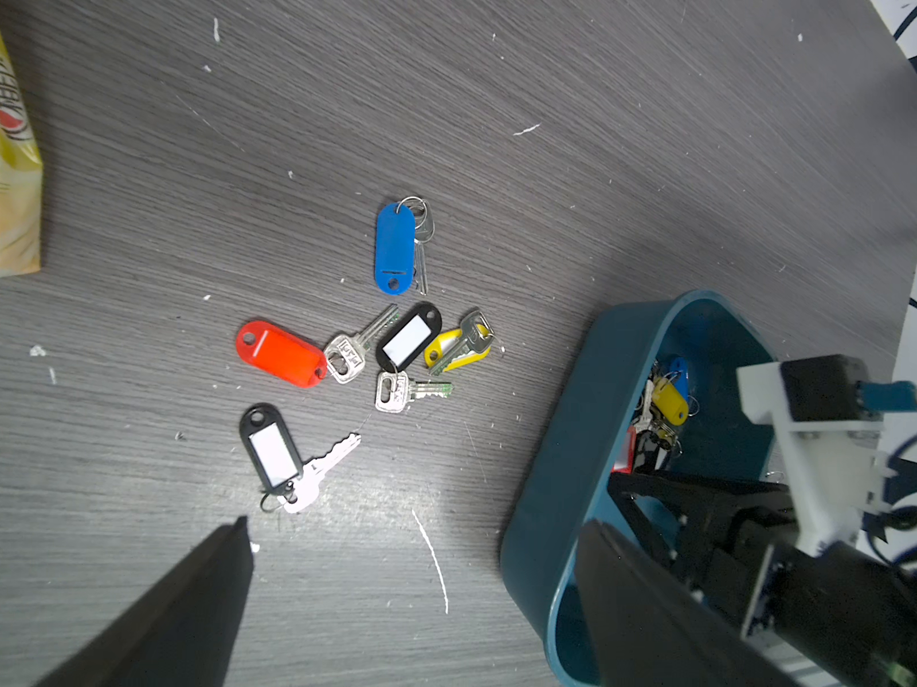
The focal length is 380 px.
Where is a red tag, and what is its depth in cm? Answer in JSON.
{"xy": [268, 347], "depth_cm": 20.2}
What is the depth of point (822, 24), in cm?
39.4
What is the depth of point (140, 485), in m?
0.19
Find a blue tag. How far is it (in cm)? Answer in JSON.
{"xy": [394, 249], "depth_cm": 22.2}
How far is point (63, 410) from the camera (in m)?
0.17
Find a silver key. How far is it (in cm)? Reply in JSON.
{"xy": [345, 354], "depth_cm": 22.0}
